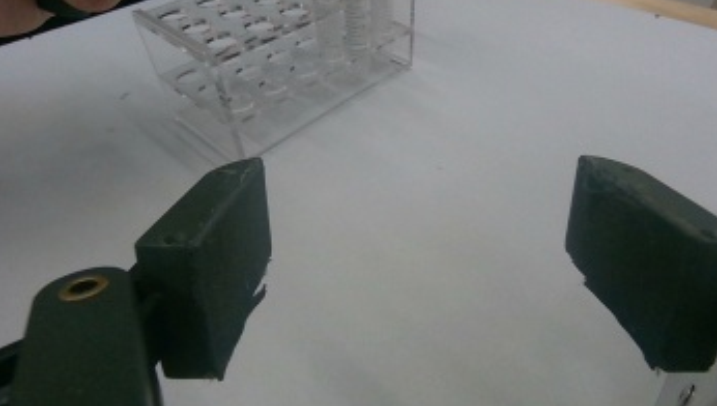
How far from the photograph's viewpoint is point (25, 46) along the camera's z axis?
0.39 metres

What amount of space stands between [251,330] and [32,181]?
0.18m

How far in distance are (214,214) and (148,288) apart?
15 mm

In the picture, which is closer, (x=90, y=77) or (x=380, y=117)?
(x=380, y=117)

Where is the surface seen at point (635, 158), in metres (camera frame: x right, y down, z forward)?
(0.163, -0.026, 0.253)

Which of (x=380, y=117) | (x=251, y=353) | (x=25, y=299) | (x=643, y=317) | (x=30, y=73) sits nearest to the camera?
(x=643, y=317)

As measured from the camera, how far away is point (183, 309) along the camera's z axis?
0.242ft

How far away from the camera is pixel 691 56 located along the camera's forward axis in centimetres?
32.5

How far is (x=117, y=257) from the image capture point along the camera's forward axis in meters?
0.23

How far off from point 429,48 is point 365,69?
0.241 feet

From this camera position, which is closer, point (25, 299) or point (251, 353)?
point (251, 353)

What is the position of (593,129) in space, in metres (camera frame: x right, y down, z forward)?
(0.148, -0.046, 0.273)

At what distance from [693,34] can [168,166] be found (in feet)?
1.35

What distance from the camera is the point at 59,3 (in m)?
0.20

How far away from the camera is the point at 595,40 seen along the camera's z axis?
1.150 ft

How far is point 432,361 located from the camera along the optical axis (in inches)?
7.10

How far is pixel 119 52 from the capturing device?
1.242 feet

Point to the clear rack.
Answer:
(280,56)
